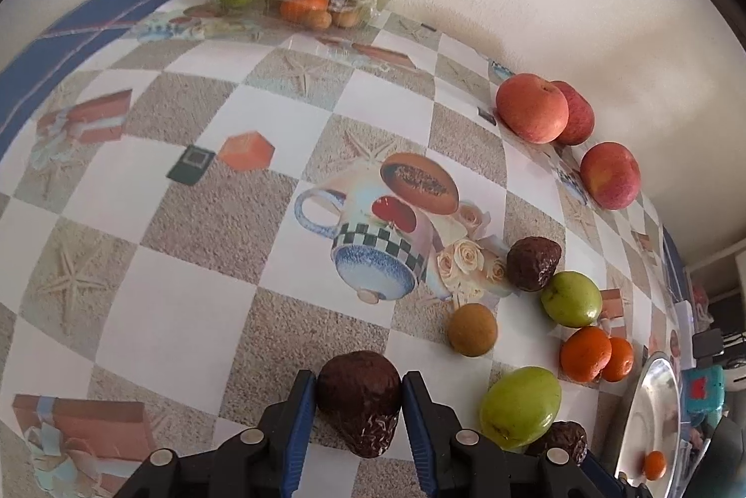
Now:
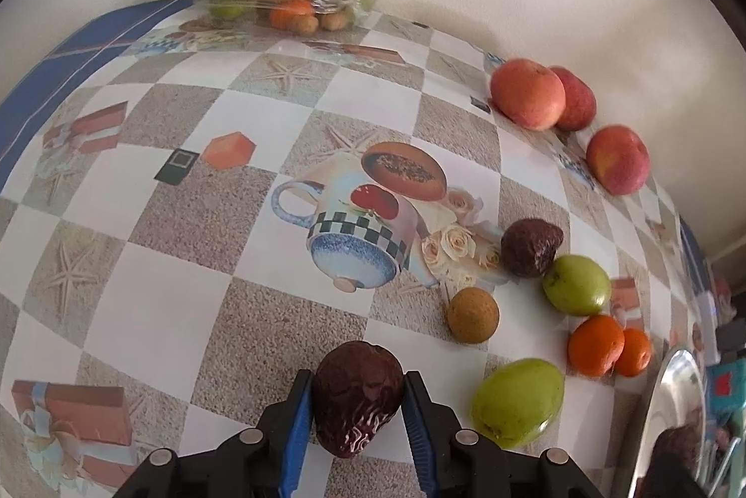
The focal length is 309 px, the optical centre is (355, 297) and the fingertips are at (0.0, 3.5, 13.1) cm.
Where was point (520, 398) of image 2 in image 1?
[525, 403]
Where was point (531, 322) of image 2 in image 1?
[529, 331]
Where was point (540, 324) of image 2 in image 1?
[537, 333]
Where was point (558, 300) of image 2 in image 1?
[555, 313]
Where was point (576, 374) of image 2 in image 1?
[567, 379]
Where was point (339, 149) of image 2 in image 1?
[358, 157]
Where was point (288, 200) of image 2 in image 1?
[311, 209]
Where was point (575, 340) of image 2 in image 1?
[567, 348]
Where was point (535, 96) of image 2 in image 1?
[541, 113]
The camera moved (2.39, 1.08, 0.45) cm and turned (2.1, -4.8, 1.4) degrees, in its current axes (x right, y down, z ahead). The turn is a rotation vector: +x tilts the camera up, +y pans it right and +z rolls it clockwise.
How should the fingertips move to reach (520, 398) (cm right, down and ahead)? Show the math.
Same point in image 1: (525, 403)
Lens distortion: too large to triangulate
Depth by eye ≈ 11.1 cm
Right of the camera ≈ 6.9 cm
Down from the camera ≈ 4.2 cm
Offset = (right, down, depth) − fingertips = (6.9, 4.2, 11.1) − (0.0, 3.5, 13.1) = (6.9, 0.7, -2.0) cm
Between the fingers? no
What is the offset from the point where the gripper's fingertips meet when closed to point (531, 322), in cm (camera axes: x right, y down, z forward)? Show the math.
Same point in image 1: (529, 331)
Lens distortion: too large to triangulate
Depth by eye ≈ 16.2 cm
Right of the camera ≈ 10.5 cm
Down from the camera ≈ 1.5 cm
Offset = (right, down, depth) − fingertips = (10.5, 1.5, 16.2) − (0.0, 3.5, 13.1) = (10.5, -2.0, 3.1) cm
Between the fingers? no
